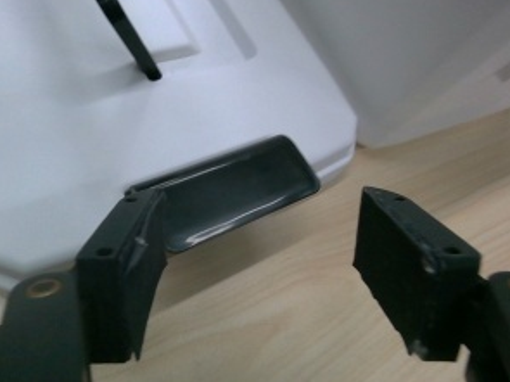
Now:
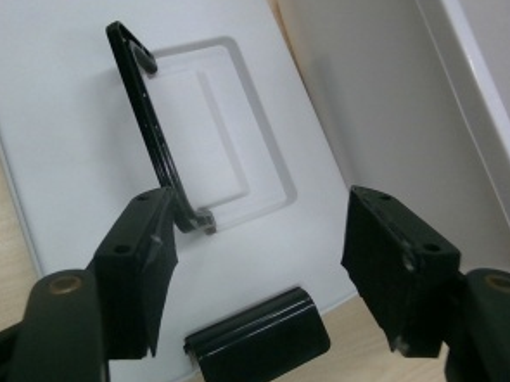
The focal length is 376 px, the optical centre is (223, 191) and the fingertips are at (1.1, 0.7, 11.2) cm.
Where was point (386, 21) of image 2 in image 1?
out of view
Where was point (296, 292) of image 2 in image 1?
[271, 135]
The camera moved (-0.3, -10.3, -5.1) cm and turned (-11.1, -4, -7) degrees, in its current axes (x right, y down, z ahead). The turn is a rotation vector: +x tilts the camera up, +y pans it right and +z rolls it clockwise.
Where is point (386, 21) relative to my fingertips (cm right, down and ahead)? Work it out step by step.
In image 1: out of view, so can't triangulate
Depth by eye ≈ 16.8 cm
Right of the camera ≈ 7.4 cm
Down from the camera ≈ -7.7 cm
From the fingertips = (right, down, depth) - fingertips = (7.4, -7.7, 16.8) - (1.1, 0.7, 11.2) = (6.3, -8.4, 5.6) cm
If I closed now, would that point be between the fingertips? no
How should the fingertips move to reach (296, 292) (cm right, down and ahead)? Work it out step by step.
In image 1: (271, 135)
Lens distortion: small
Corrected for the turn = (271, 135) rotated by (11.1, 4, 7) degrees = (313, 65)
Disparity in y = 65 - 292 = -227 px
Pixels from centre = 65 - 191 = -126 px
Depth = (focal length × move down - pixels from centre × move ahead) / disparity = (376 × (-10.3) - (-126) × (-5.1)) / (-227) = (-3872.8 - 642.6) / (-227) = -4515.4 / (-227) = 19.9 cm
Right of the camera = (x - centre x) × depth / focal length = (296 - 223) × 19.9 / 376 = 3.9 cm
Down from the camera = (y - centre y) × depth / focal length = (292 - 191) × 19.9 / 376 = 5.3 cm
From the fingertips = (right, down, depth) - fingertips = (3.9, 5.3, 19.9) - (1.1, 0.7, 11.2) = (2.8, 4.6, 8.7) cm
If I closed now, would that point be between the fingertips? no
